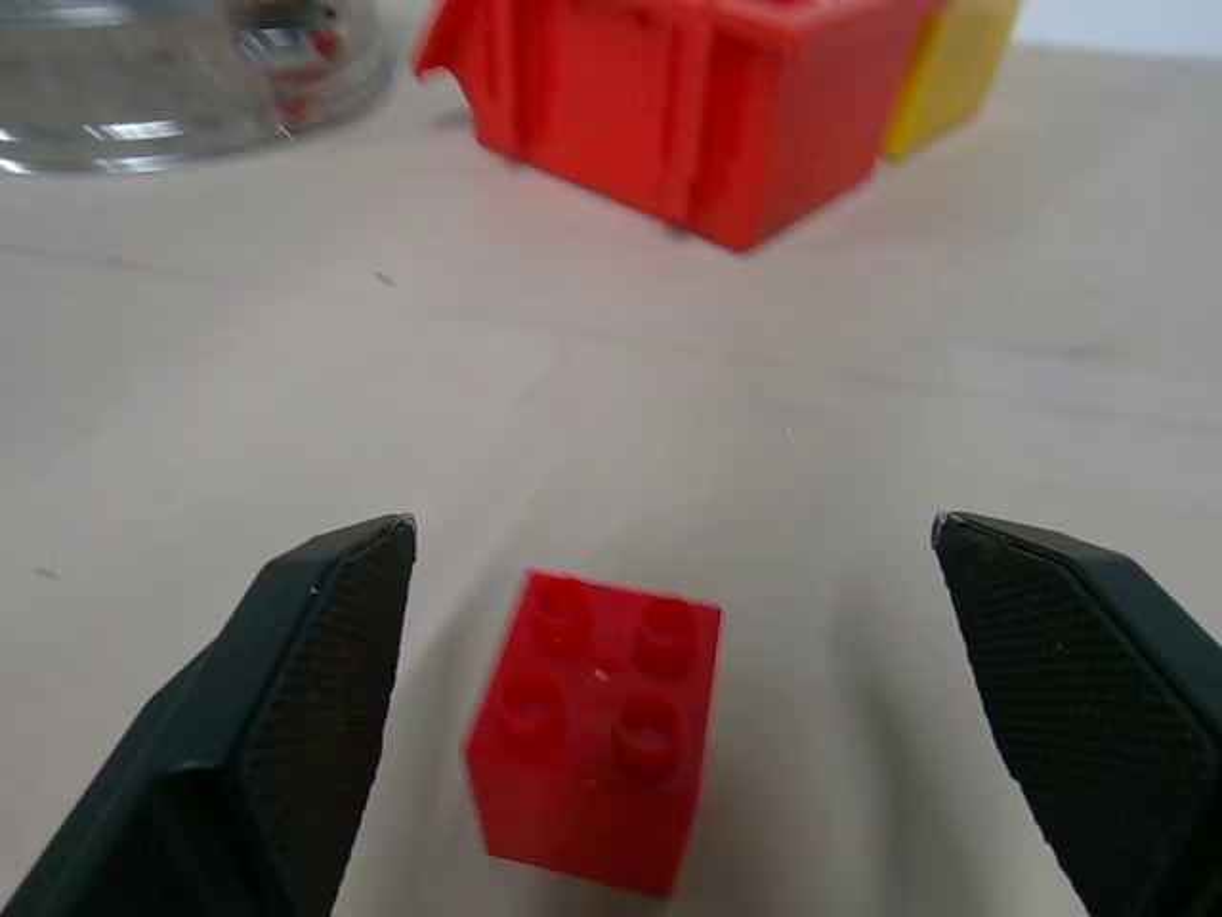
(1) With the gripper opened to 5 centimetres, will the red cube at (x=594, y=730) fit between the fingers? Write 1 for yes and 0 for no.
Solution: 1
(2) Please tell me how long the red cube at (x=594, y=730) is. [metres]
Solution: roughly 0.043 metres
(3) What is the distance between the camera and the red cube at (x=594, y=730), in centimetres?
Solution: roughly 9.8 centimetres
